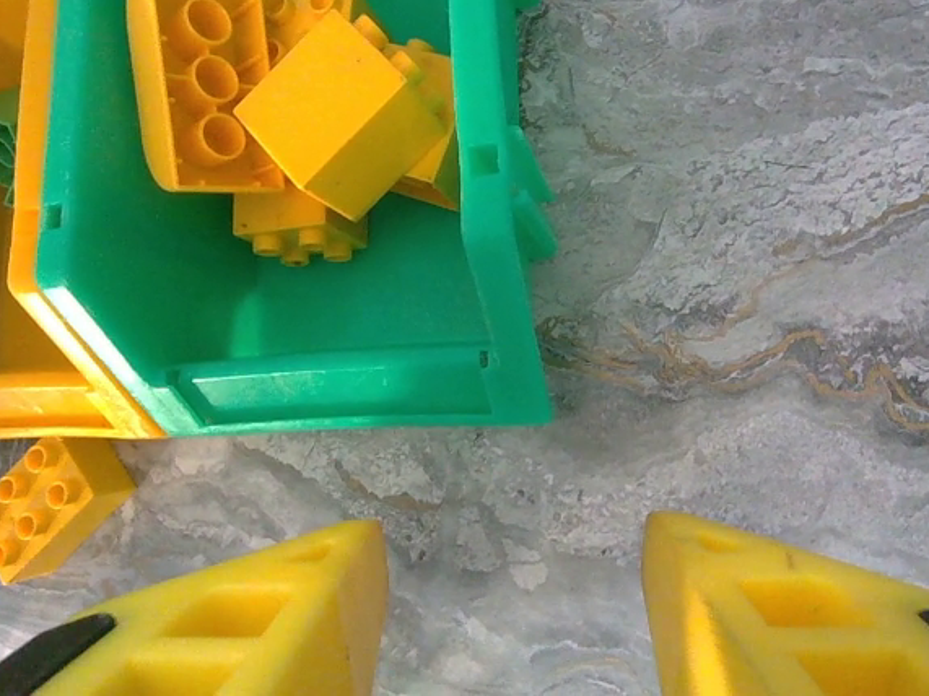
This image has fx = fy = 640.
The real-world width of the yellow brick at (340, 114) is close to 4.3 centimetres.
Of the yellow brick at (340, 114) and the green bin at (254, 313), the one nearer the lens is the yellow brick.
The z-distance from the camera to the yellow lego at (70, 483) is 21.8 centimetres.
